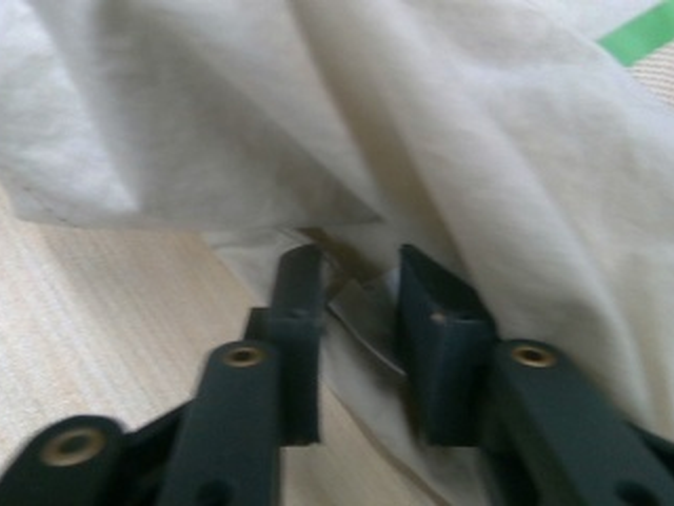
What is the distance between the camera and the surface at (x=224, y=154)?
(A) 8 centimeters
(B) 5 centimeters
A

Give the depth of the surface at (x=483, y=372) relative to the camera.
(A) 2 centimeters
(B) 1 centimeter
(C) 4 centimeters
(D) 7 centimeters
D

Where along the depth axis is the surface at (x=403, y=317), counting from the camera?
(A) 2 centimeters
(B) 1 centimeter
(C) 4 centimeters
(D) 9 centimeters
D

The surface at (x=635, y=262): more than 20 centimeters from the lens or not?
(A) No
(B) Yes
A

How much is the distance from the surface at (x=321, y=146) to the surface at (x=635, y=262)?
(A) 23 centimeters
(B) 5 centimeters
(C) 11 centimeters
B

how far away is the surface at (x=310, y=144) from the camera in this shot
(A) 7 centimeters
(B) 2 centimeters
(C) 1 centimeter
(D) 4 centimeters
A

